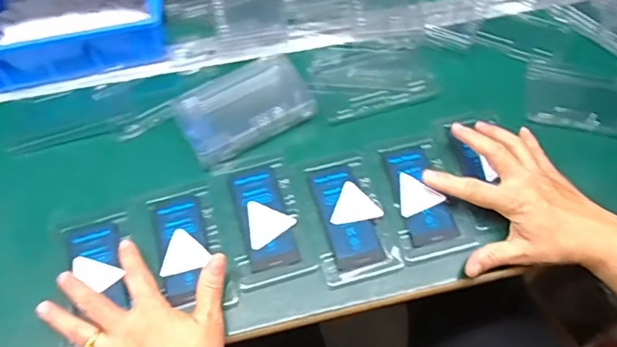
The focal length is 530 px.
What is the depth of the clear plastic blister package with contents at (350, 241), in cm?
49.8
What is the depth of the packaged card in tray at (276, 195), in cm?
49.3
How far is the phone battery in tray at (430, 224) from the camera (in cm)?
51.1
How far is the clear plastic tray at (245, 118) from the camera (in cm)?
53.7
